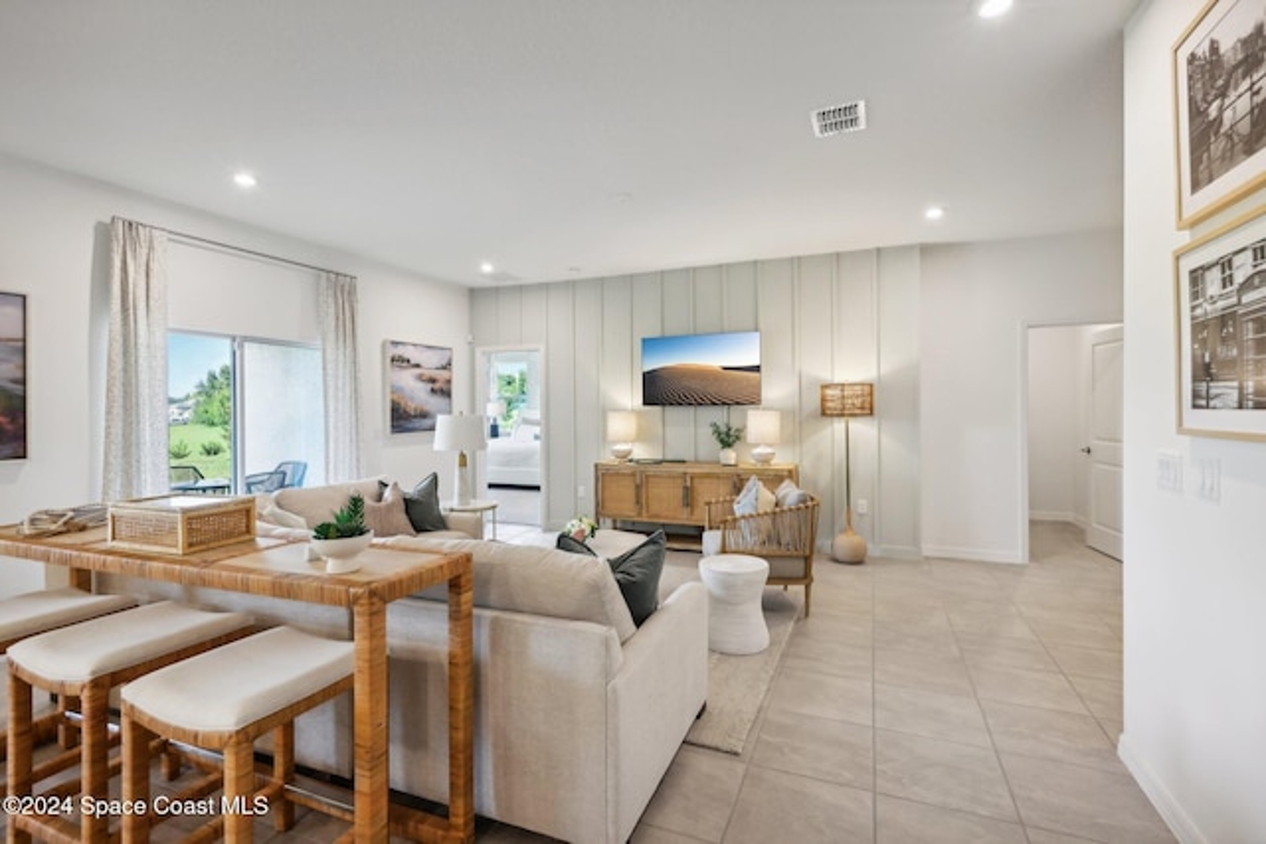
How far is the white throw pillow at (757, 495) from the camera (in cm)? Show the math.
Opposite edges: (733, 502), (776, 502)
Real span ≈ 30.2 cm
Span in pixels = 776 - 733 = 43 px
Focal length ≈ 590 px
Distance from the camera = focal length * real span / span in pixels = 590 * 30.2 / 43 = 414.4 cm
